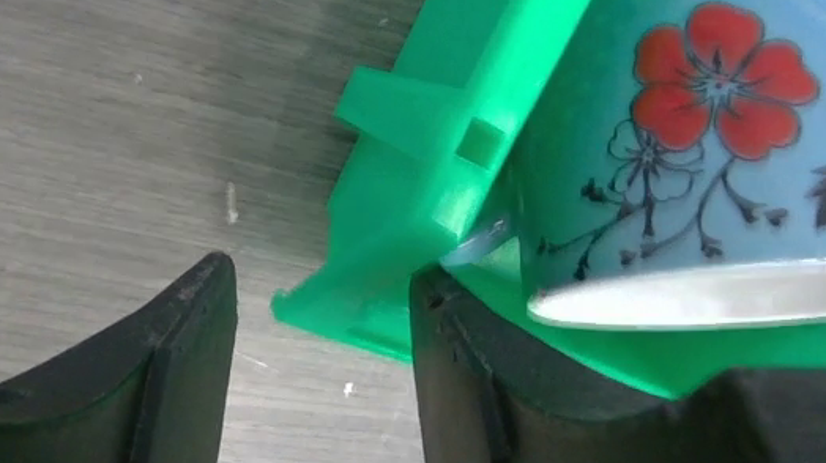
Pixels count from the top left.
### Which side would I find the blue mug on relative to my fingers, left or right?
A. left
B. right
B

